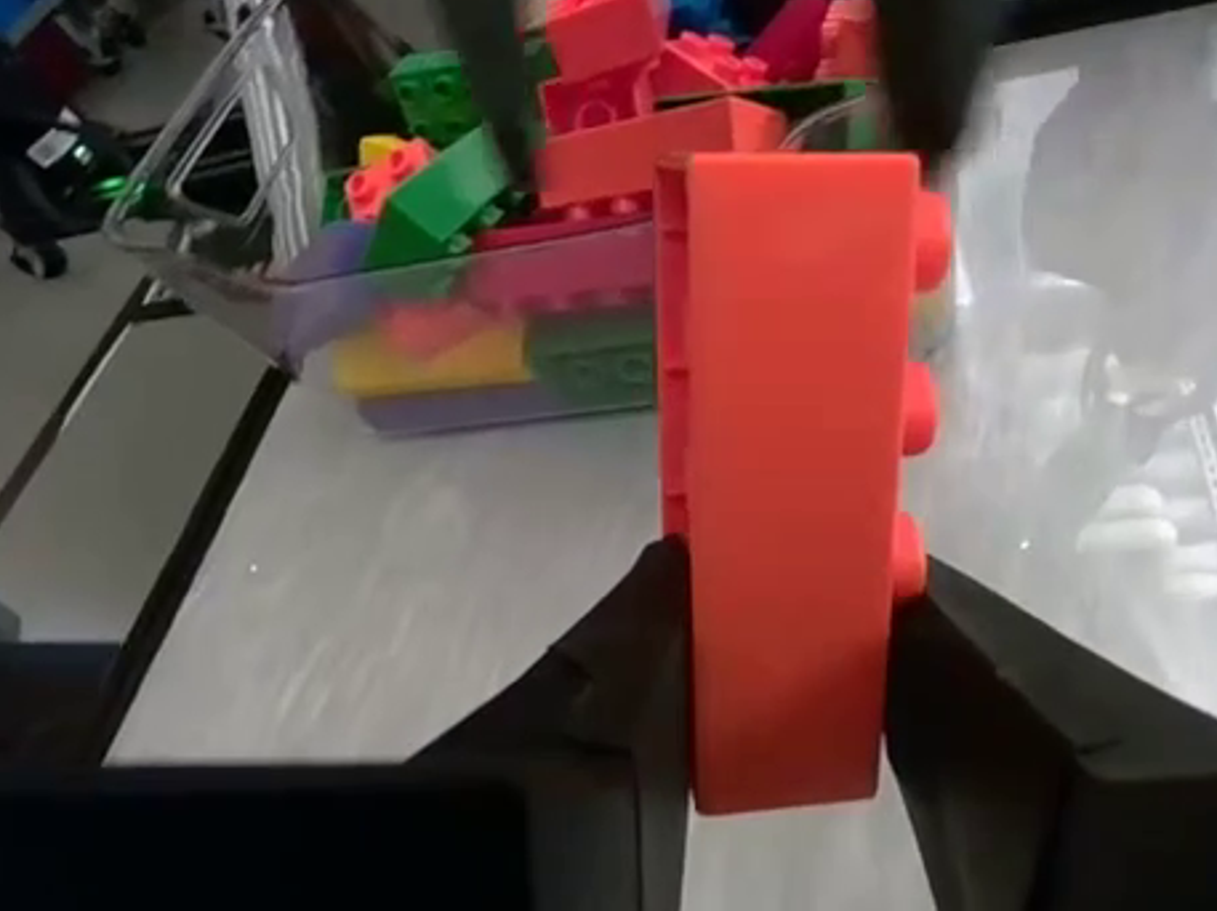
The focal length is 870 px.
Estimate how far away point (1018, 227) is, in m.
0.29
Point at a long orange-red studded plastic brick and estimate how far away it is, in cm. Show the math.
Pixel: (781, 464)
Edge pixels: (797, 153), (797, 805)
Apparent size = 805 − 153 = 652 px
Actual size ≈ 6.7 cm
Depth = focal length × actual size ÷ apparent size = 870 × 6.7 ÷ 652 = 8.9 cm
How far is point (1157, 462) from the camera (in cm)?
22.9
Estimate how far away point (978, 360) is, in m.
0.27
